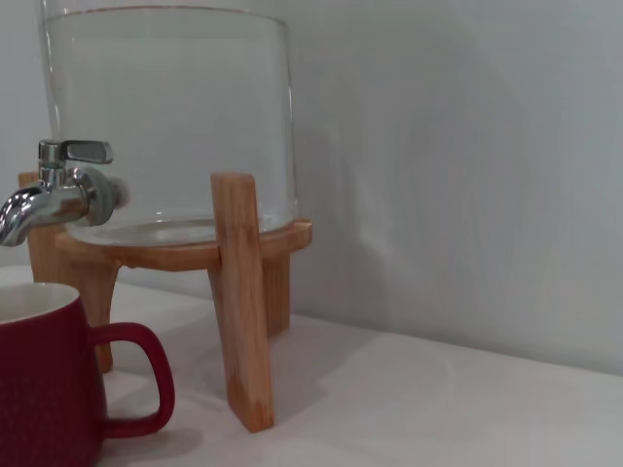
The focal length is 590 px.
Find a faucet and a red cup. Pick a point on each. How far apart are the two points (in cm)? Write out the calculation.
Faucet: at (54, 189), depth ≈ 32.1 cm
Red cup: at (44, 376), depth ≈ 27.0 cm
Gap across the image ≈ 9.1 cm
Depth gap = 32.1 - 27.0 = 5.1 cm
Total distance = √(gap across the image² + depth gap²) = √(9.1² + 5.1²) = 10.4 cm
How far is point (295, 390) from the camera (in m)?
0.393
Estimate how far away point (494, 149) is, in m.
0.420
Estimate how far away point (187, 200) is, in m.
0.341
